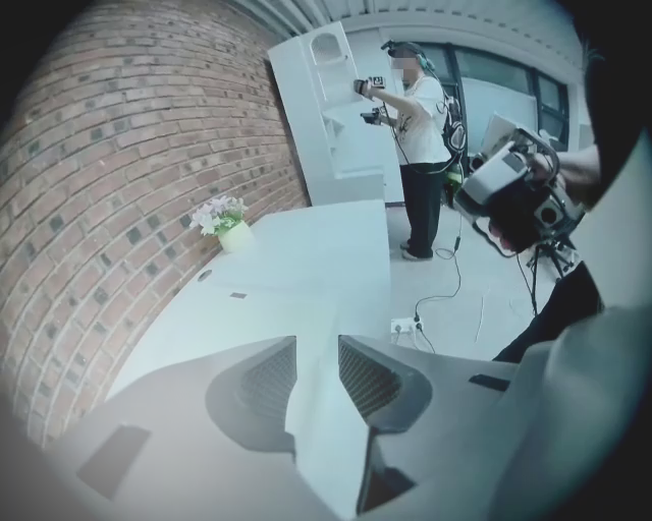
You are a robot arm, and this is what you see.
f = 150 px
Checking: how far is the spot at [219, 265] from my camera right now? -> 0.46 meters
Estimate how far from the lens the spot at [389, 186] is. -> 2.02 meters
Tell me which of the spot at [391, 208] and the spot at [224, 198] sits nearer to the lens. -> the spot at [224, 198]
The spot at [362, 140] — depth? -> 1.69 meters
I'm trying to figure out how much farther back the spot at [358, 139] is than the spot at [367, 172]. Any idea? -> 0.65 meters
